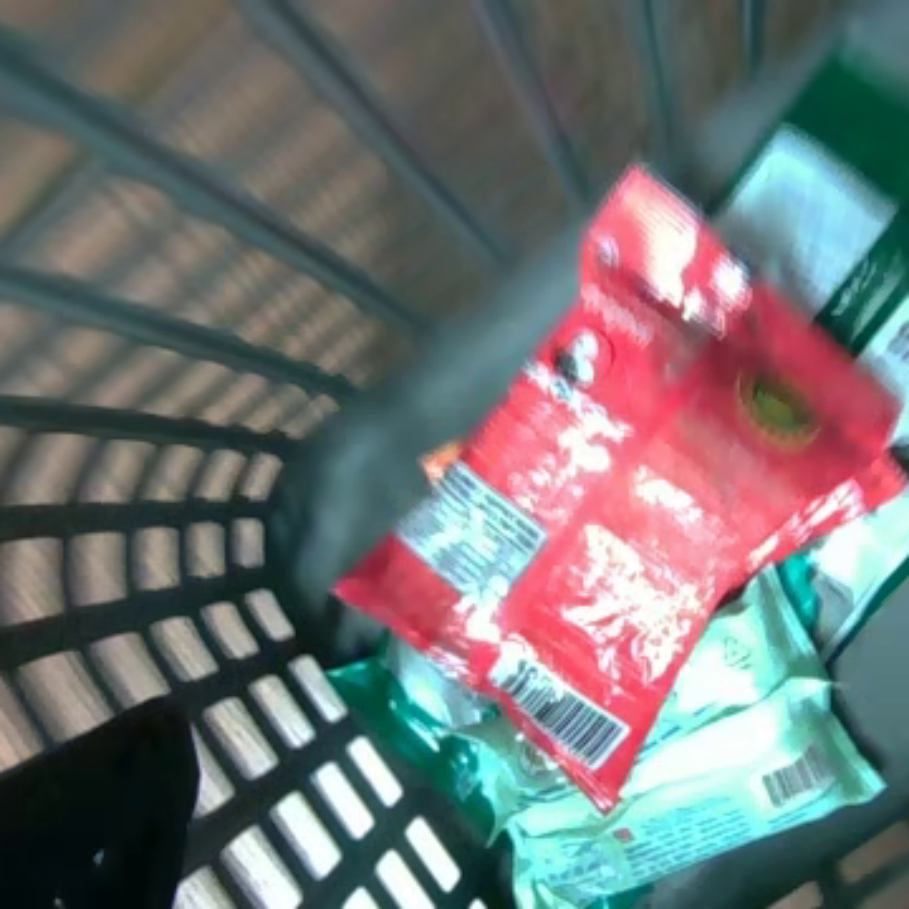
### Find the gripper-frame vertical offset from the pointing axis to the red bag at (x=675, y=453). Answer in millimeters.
36 millimeters down

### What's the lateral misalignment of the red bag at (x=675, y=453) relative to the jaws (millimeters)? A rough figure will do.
37 millimeters right

